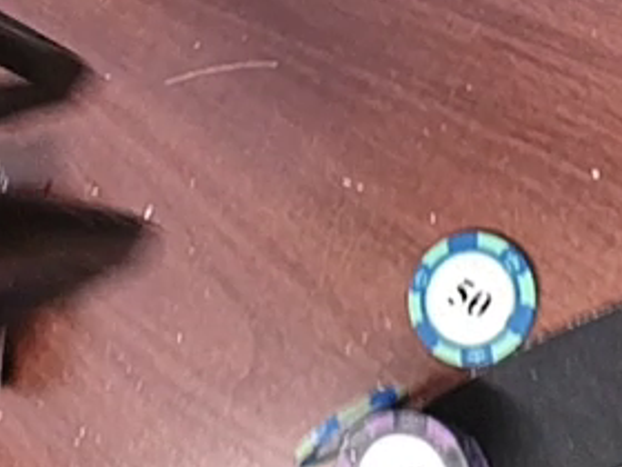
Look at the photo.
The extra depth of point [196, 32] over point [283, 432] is 53mm.
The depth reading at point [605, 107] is 213mm.
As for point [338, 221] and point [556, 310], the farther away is point [338, 221].
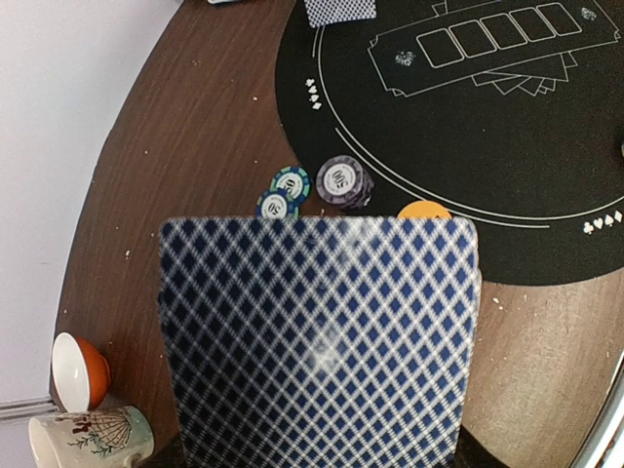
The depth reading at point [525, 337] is 209mm.
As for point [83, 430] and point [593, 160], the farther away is point [83, 430].
